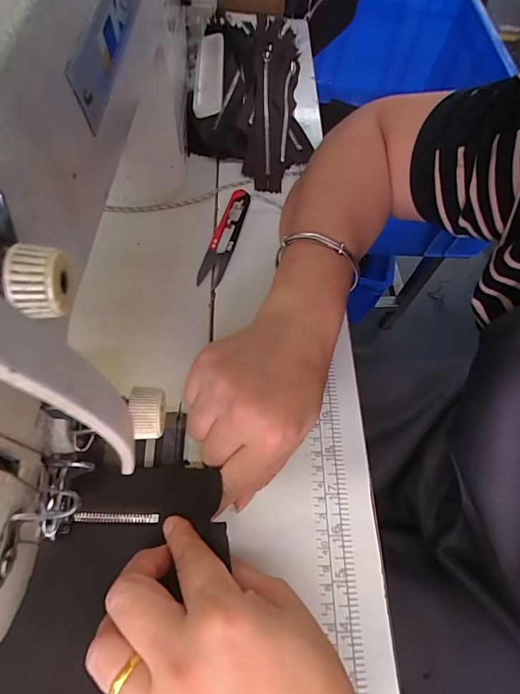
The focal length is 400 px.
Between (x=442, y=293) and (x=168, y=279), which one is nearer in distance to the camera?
(x=168, y=279)

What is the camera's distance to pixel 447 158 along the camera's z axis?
286 mm

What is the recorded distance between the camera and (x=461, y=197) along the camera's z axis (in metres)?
0.290

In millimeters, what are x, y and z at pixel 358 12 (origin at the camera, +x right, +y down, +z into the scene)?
(160, -541, 647)

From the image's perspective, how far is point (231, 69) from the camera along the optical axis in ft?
1.457

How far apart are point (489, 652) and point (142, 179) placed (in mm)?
482

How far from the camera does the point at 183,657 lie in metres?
0.168

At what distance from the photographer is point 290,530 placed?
0.863 ft

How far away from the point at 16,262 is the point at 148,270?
0.882ft

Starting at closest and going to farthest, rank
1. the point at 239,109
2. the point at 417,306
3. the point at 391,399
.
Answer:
the point at 239,109
the point at 391,399
the point at 417,306

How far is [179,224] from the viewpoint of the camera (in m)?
0.366

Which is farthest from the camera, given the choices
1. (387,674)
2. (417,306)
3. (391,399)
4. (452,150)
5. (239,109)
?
(417,306)

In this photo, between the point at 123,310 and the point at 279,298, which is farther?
the point at 123,310

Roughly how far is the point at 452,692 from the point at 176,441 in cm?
28.8

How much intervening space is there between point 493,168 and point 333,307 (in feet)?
0.458

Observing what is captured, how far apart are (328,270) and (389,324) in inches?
36.80

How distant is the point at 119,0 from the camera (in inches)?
6.68

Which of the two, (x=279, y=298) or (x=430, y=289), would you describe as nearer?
(x=279, y=298)

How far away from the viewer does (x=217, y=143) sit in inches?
15.34

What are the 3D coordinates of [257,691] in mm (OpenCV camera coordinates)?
(-1, 139, 165)

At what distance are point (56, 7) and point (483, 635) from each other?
47.4 cm

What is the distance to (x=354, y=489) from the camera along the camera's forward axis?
0.910 ft

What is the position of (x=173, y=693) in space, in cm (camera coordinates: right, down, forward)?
(-3.5, 13.9, 16.4)
